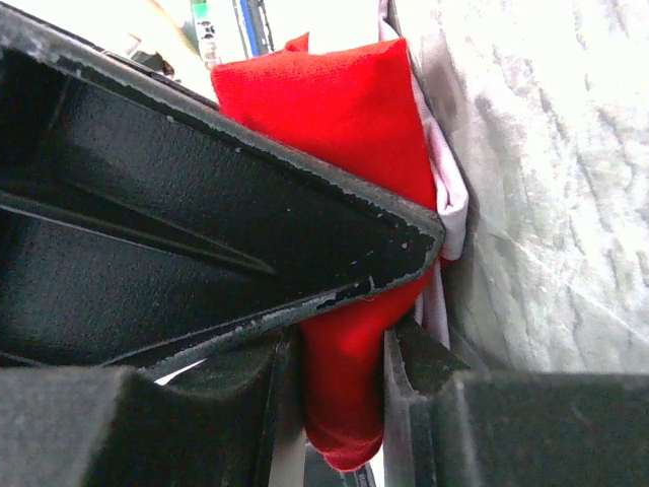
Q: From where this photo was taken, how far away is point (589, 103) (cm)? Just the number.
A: 5.7
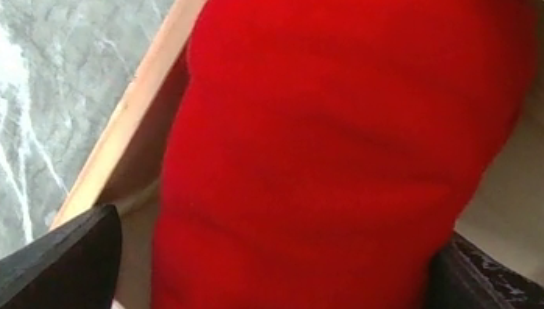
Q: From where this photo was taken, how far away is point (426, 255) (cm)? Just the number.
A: 11.3
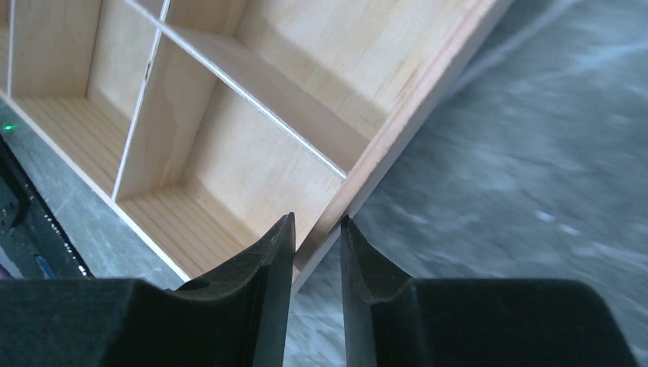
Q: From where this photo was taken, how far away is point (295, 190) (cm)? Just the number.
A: 19.0
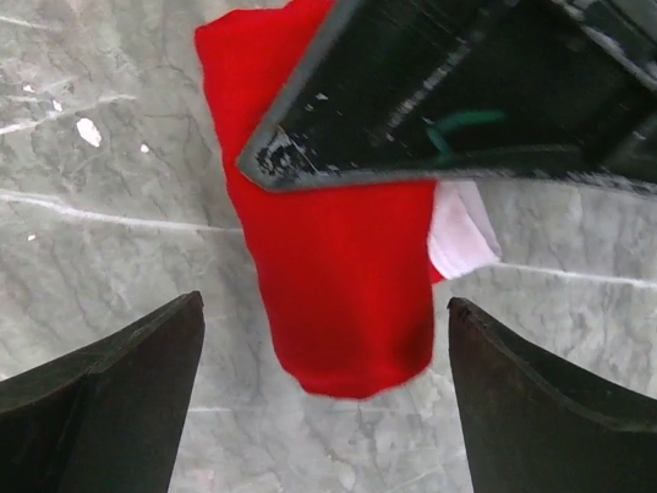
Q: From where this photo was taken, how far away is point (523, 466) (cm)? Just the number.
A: 8.5
